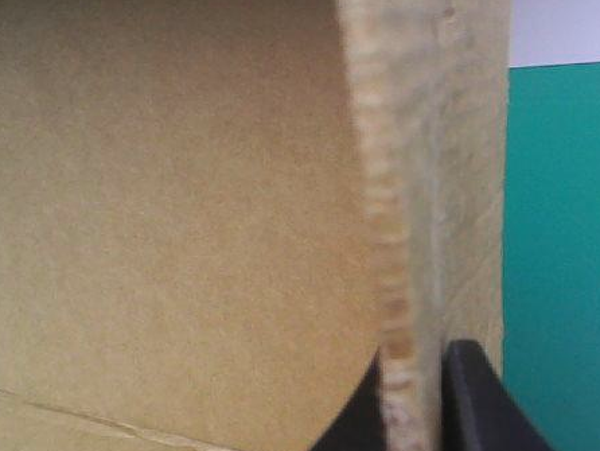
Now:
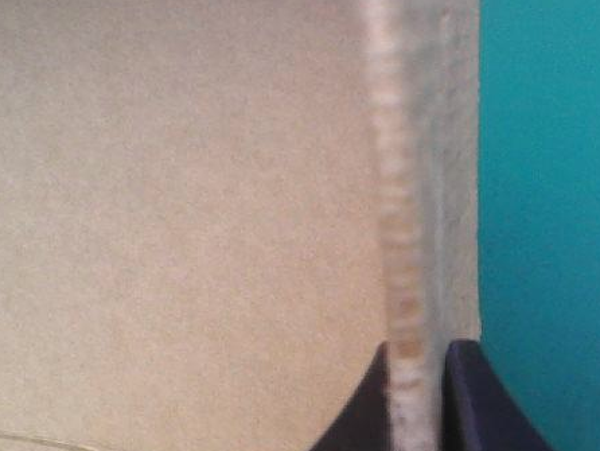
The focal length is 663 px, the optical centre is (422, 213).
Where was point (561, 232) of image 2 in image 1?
[525, 315]
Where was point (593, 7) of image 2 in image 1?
[539, 142]
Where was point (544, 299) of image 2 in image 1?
[515, 371]
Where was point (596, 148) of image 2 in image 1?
[549, 248]
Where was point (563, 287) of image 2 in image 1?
[530, 360]
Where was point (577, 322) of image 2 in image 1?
[543, 387]
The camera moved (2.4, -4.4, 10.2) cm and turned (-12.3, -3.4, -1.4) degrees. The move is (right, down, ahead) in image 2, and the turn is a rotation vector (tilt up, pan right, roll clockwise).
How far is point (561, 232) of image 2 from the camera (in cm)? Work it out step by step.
Same point in image 1: (525, 315)
Lens distortion: small
With the camera's turn undone = (525, 315) rotated by (12.3, 3.4, 1.4) degrees = (564, 175)
Parallax in y = 175 - 232 = -57 px
Pixels from centre = 175 - 213 = -38 px
Depth = (focal length * move down - pixels from centre * move ahead) / parallax = (663 * (-4.4) - (-38) * 10.2) / (-57) = (-2917.2 - (-387.6)) / (-57) = -2529.6 / (-57) = 44.4 cm
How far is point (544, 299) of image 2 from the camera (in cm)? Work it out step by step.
Same point in image 1: (515, 371)
Lens distortion: small
With the camera's turn undone = (515, 371) rotated by (12.3, 3.4, 1.4) degrees = (550, 229)
Parallax in y = 229 - 299 = -70 px
Pixels from centre = 229 - 213 = 16 px
Depth = (focal length * move down - pixels from centre * move ahead) / parallax = (663 * (-4.4) - 16 * 10.2) / (-70) = (-2917.2 - 163.2) / (-70) = -3080.4 / (-70) = 44.0 cm
